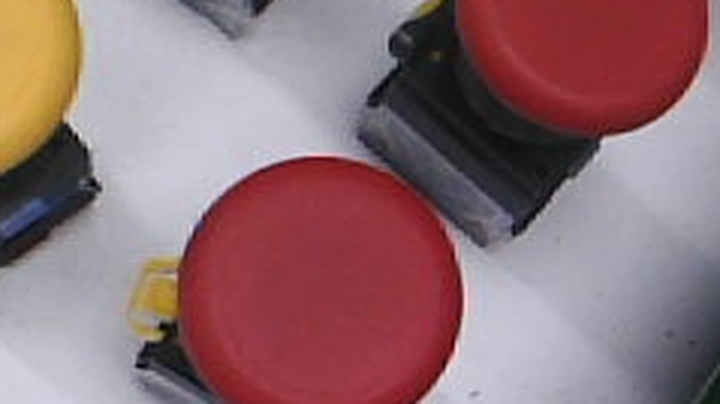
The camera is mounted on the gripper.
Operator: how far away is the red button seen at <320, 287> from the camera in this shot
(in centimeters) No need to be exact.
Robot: 19 centimeters
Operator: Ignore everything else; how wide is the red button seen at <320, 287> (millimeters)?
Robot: 37 millimeters
